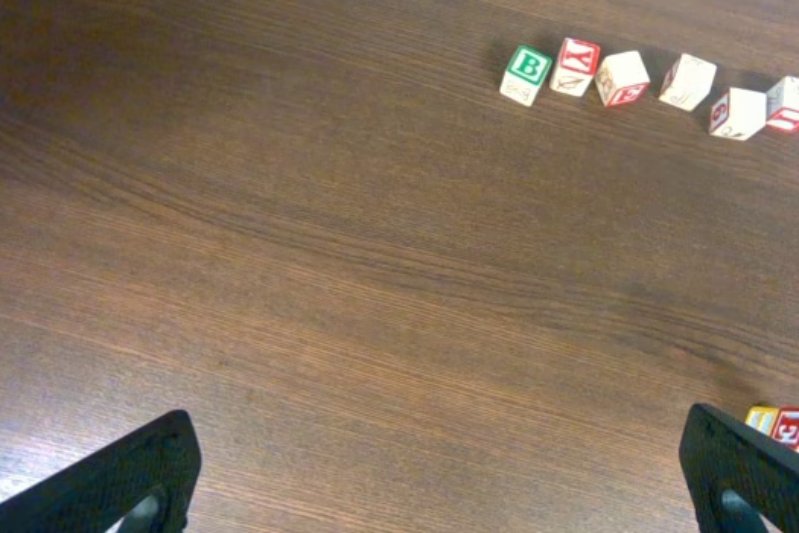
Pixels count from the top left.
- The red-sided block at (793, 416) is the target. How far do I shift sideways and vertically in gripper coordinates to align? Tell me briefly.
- Go 23.5 centimetres right and 16.6 centimetres down.
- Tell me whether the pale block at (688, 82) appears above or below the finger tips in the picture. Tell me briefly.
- In the picture, the pale block at (688, 82) is above the finger tips.
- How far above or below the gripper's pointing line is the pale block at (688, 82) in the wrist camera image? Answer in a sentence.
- In the wrist view, the vertical jog that puts the tool tip in line with the pale block at (688, 82) is 2.5 centimetres up.
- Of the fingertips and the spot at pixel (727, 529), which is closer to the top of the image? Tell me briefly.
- The fingertips are nearer the top of the image than the spot at pixel (727, 529).
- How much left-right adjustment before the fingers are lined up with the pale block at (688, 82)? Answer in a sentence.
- The lateral shift required before the jaws line up with the pale block at (688, 82) is 20.2 centimetres right.
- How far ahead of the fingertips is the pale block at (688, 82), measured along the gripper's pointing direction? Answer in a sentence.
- Moving straight along its axis, the tool tip reaches the level of the pale block at (688, 82) after 35.9 centimetres.
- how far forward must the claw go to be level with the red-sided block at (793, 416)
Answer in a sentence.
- Projected onto the approach axis, the distance from the fingertips to the red-sided block at (793, 416) comes to 17.8 centimetres.
